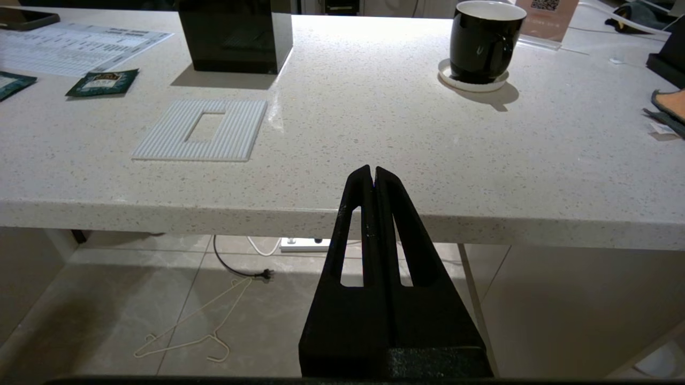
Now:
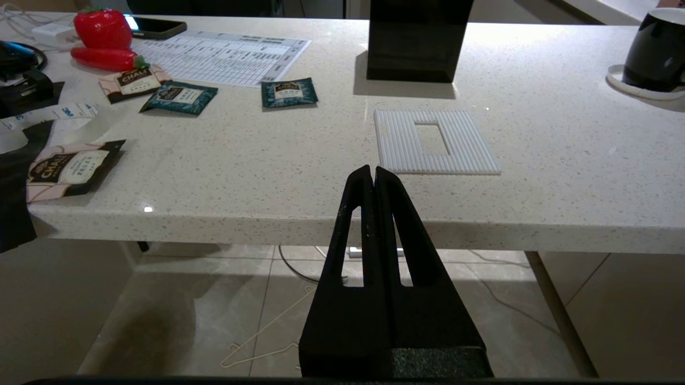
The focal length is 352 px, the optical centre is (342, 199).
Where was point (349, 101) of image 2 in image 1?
[160, 92]
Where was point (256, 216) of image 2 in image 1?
out of view
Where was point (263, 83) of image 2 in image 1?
[89, 74]
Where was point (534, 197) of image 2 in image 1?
[262, 182]
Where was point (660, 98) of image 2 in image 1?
[474, 90]
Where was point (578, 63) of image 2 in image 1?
[425, 56]
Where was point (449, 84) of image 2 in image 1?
[275, 75]
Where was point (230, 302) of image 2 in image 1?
[156, 294]
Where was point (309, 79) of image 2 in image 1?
[136, 70]
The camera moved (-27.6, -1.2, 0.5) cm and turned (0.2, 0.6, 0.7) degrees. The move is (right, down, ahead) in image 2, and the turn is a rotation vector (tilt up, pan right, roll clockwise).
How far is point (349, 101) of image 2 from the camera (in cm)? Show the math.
In image 1: (160, 92)
Lens distortion: small
Without the rotation = (160, 92) rotated by (-0.2, -0.6, -0.7) degrees = (154, 95)
Disparity in x = 154 - 349 = -195 px
Pixels from centre = 154 - 342 = -188 px
Depth = (focal length * move right - pixels from centre * move ahead) / disparity = (352 * (-27.6) - (-188) * 0.5) / (-195) = (-9715.2 - (-94)) / (-195) = -9621.2 / (-195) = 49.3 cm
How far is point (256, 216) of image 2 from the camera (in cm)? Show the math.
In image 1: out of view, so can't triangulate
Depth by eye: about 32.0 cm
